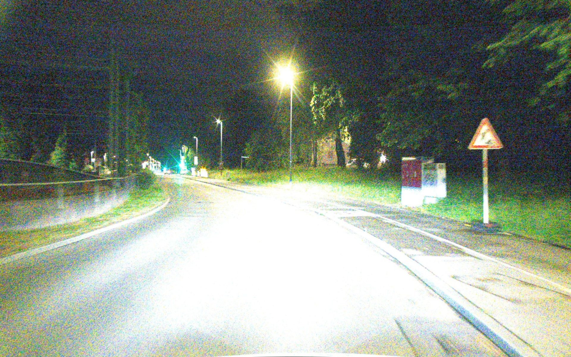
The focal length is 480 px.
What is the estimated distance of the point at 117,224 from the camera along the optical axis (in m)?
11.9

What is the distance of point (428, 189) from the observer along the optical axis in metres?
18.3

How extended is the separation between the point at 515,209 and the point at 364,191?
39.3 ft

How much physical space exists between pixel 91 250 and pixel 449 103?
13922 mm

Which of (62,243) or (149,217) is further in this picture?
(149,217)

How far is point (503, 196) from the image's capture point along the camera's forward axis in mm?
15599

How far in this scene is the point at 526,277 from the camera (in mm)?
6553

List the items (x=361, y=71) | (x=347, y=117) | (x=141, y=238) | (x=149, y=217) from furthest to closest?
(x=347, y=117) → (x=361, y=71) → (x=149, y=217) → (x=141, y=238)

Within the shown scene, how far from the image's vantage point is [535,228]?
35.7ft

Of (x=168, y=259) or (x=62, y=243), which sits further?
(x=62, y=243)

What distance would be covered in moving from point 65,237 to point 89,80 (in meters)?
15.9

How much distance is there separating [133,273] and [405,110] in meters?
13.7

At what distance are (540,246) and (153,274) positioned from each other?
23.6ft

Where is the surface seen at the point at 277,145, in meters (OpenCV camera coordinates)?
(-1.69, -3.88, 64.46)

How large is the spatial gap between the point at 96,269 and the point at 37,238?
2.49m

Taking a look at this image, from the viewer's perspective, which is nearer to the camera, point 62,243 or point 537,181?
point 62,243

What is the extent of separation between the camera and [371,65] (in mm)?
26863

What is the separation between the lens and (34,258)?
292 inches

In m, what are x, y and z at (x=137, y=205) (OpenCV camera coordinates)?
(-5.07, 0.94, 15.98)

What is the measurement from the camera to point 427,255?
27.3 feet

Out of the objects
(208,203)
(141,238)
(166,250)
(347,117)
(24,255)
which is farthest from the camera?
(347,117)

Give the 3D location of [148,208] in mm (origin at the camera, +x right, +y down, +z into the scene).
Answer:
(-4594, 1033, 15538)

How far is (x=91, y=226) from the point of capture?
1065 cm
